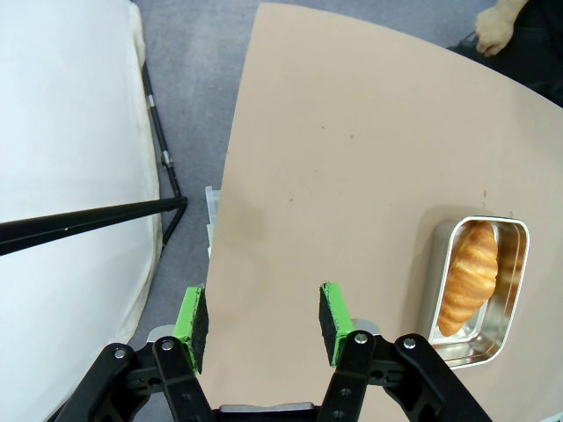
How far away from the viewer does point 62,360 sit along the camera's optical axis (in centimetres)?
78.2

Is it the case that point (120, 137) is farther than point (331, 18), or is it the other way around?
point (120, 137)

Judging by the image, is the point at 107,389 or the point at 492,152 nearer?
the point at 107,389

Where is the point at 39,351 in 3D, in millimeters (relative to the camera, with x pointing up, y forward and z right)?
(-385, 658, -688)

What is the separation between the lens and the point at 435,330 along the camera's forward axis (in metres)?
0.323

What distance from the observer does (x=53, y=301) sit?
69.8 centimetres

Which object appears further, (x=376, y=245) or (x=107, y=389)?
(x=376, y=245)

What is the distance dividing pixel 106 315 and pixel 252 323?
929mm

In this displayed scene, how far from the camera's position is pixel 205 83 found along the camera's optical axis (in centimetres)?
121.9

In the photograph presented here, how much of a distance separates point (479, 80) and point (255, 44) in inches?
11.25

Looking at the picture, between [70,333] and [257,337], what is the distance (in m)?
0.812

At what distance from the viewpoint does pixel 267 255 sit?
343 mm

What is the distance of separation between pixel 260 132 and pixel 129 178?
938 mm

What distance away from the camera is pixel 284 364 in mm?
357

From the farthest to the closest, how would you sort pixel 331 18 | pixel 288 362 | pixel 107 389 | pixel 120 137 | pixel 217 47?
pixel 217 47 > pixel 120 137 > pixel 288 362 > pixel 331 18 > pixel 107 389

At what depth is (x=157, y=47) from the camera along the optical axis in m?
1.200

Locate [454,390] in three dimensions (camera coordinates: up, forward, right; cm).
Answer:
(-5.2, 7.5, 5.1)

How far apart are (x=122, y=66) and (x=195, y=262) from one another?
33.67 inches

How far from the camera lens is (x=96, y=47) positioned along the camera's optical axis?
835mm

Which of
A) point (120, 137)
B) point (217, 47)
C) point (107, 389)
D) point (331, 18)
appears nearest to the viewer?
point (107, 389)

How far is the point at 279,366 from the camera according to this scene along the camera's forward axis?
35.7cm

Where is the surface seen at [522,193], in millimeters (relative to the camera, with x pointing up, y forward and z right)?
(30, 347, 328)

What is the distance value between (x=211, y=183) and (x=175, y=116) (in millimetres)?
327
